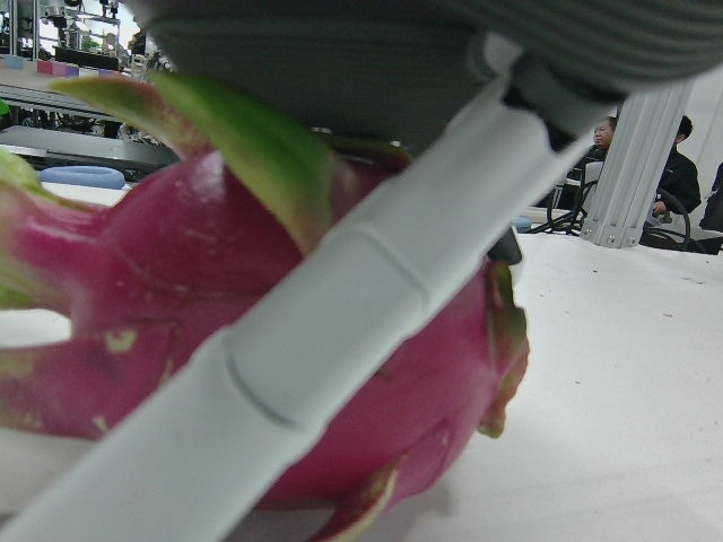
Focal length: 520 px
(1) What is the distance between the camera and the dragon fruit near column 171, row 294, in meters?
Solution: 0.087 metres
(2) What's the camera depth reading for the surface at column 194, row 182, in meters?
Solution: 0.090 metres
(3) Depth to the surface at column 310, row 165, please. Give it in meters.
Solution: 0.082 metres
(4) Give me the direct distance from the surface at column 545, row 258 to the dragon fruit near column 171, row 294. Give it in meters.
Solution: 0.467 metres
(5) What's the distance to the surface at column 470, row 45 from the camera position, in meters?
Solution: 0.075 metres
(6) Tell me the distance from the camera to the surface at column 397, row 289. Give it in meters.
Solution: 0.066 metres
(7) The surface at column 112, row 495 is it farther from camera than the surface at column 545, row 258? Return a boolean.
Solution: False
